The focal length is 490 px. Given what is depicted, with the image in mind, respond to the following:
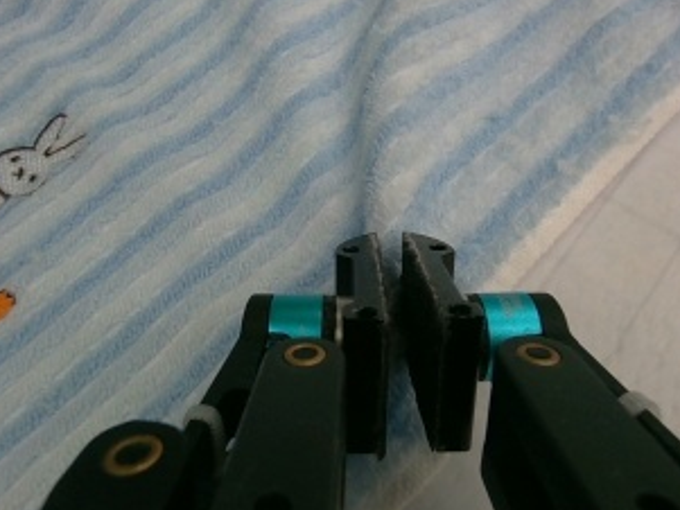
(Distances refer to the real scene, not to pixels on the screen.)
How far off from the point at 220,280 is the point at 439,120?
7.5cm

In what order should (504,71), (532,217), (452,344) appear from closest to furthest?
(452,344)
(532,217)
(504,71)

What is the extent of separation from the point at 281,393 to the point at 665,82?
0.481 feet

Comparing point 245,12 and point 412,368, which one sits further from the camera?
point 245,12

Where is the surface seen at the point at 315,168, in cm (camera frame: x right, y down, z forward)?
(-0.6, -2.1, 12.0)

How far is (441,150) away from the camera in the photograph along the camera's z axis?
0.132 m

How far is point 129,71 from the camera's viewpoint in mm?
158

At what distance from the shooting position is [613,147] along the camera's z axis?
13.1 cm

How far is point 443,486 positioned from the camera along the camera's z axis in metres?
0.091

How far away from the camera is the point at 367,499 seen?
3.34 inches

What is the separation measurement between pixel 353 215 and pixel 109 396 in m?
0.061

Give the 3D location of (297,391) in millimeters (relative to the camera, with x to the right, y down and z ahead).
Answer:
(-5, 17, 60)

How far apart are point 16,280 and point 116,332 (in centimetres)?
3.2

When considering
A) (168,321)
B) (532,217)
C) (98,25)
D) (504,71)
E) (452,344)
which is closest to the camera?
(452,344)

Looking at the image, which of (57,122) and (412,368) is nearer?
(412,368)

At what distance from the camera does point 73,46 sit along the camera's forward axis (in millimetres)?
165

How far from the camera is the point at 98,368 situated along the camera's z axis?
0.105 metres

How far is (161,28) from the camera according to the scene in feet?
0.544

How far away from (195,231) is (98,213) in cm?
3.7

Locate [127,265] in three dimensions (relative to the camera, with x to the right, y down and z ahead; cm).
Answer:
(-5.3, 0.3, 12.3)

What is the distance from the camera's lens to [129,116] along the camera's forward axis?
14.7cm

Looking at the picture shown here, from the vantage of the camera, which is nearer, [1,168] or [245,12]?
[1,168]

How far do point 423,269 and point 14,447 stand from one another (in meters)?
0.094
